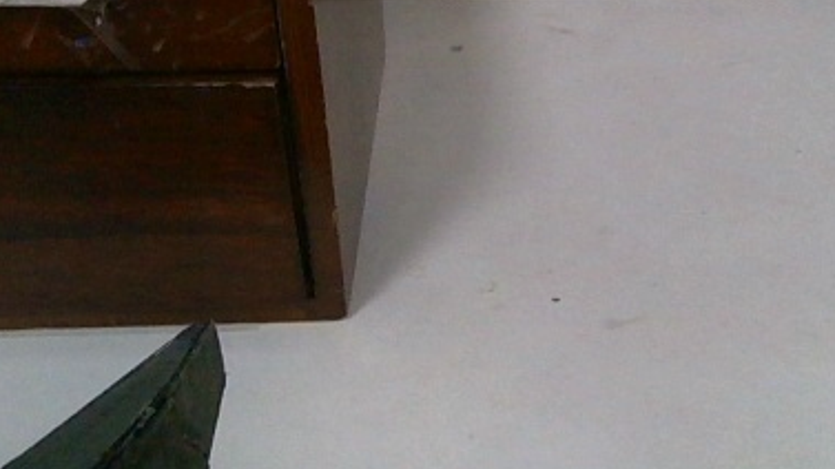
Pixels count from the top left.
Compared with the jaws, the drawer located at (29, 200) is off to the left.
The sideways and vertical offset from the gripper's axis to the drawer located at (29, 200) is 17.9 centimetres left and 11.0 centimetres down.
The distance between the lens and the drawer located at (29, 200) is 32.2 centimetres.
